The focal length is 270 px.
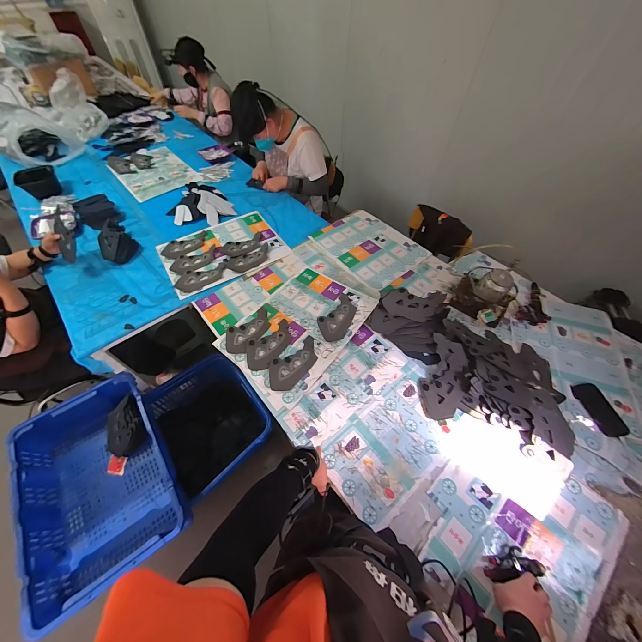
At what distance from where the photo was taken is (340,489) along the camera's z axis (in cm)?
75.8

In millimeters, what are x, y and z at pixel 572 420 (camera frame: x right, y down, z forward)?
(885, 352, 950)

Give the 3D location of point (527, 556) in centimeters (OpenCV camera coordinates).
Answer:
(54.1, 61.8, 70.8)

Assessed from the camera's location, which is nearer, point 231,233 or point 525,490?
point 525,490

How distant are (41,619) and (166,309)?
0.99 meters

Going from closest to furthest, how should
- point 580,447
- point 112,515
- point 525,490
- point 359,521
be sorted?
point 359,521 < point 525,490 < point 580,447 < point 112,515

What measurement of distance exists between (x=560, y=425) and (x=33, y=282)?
7.526ft

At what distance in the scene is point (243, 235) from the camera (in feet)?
4.48

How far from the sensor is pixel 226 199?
155.5 cm

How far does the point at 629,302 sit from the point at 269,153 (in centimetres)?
246.0

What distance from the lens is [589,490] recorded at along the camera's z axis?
0.82 meters

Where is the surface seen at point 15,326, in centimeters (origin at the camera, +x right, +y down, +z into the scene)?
(-115.8, 2.0, 102.4)

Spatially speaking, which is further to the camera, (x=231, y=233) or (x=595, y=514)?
(x=231, y=233)

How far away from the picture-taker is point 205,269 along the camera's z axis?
1229 millimetres

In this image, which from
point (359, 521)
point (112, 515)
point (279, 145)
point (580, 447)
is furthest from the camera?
point (279, 145)

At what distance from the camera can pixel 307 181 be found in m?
1.63

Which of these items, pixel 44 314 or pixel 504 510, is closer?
pixel 504 510

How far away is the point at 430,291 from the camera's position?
1.23m

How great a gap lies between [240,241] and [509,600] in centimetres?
148.1

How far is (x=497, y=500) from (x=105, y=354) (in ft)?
4.82

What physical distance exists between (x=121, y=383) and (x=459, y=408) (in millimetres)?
1329

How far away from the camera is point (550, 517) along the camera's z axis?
2.489ft

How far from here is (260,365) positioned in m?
0.96
